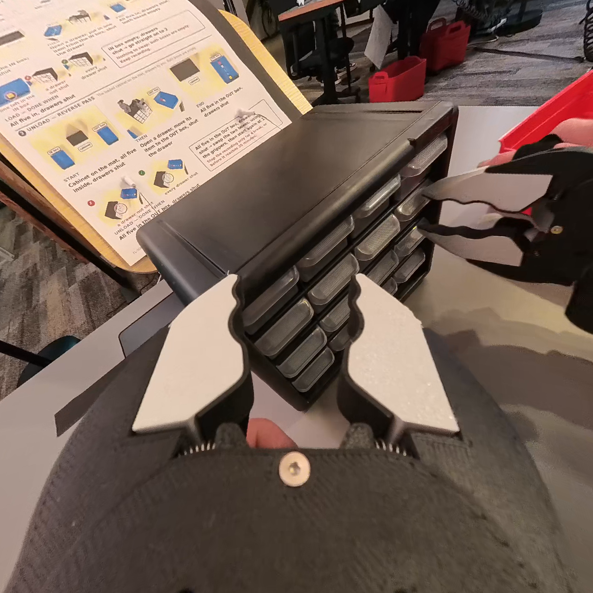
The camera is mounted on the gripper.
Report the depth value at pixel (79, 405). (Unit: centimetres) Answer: 40.7
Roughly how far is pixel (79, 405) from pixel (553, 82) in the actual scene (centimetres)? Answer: 322.5
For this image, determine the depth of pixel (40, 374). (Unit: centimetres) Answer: 48.0
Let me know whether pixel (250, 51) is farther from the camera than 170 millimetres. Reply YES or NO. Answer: YES
